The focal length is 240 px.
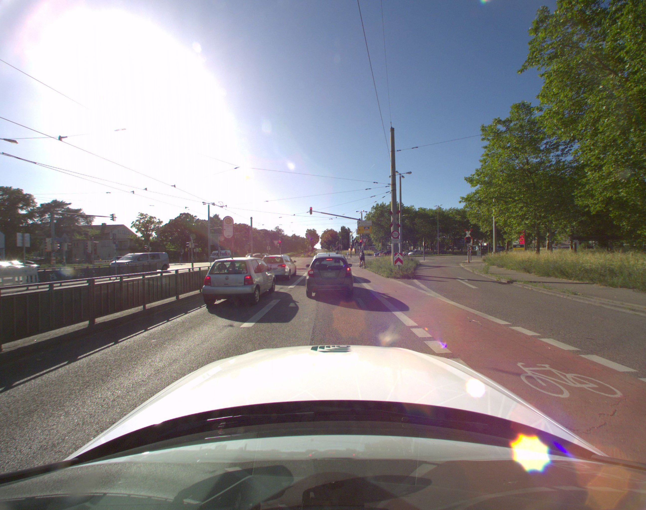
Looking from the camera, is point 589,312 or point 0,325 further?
point 589,312

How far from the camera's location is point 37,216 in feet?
213

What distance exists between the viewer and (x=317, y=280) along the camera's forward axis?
8212mm

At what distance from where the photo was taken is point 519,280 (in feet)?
37.8

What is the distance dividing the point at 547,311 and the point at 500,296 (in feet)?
7.21

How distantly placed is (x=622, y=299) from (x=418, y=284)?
6.20 metres

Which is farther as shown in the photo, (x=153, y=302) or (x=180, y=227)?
(x=180, y=227)

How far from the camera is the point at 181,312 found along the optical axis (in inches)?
256

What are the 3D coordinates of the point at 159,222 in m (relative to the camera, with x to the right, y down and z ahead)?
(-47.03, -8.66, 67.76)

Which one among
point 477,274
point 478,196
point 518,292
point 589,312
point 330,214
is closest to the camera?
point 589,312

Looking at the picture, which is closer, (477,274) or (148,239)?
(477,274)

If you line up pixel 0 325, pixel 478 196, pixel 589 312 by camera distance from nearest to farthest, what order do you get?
pixel 0 325 → pixel 589 312 → pixel 478 196

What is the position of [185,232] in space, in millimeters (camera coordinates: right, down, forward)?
(-38640, -5694, 65541)

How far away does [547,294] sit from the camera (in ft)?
28.4

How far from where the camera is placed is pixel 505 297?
26.9ft

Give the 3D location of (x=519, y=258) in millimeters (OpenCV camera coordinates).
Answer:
(14216, 325, 17864)

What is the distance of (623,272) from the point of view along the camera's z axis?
8.60 meters

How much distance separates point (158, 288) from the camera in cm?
714

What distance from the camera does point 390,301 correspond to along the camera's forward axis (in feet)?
24.7

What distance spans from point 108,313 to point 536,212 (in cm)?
2829

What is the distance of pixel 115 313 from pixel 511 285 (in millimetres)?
14393

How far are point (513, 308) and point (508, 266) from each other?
13.9 m

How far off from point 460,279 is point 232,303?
11.9m
